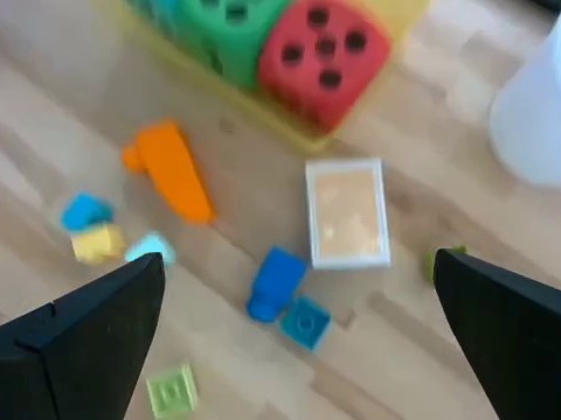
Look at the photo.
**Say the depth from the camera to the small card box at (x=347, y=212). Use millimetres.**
The camera is 325 millimetres from the small card box at (x=347, y=212).

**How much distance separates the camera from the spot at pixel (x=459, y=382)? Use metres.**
Maybe 0.320 metres.

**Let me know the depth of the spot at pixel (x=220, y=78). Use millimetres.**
It's about 358 millimetres away.

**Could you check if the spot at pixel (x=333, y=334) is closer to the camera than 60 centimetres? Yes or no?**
Yes

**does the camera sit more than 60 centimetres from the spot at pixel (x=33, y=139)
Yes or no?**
No

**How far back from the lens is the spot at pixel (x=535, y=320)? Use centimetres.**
Depth: 7.6 centimetres.

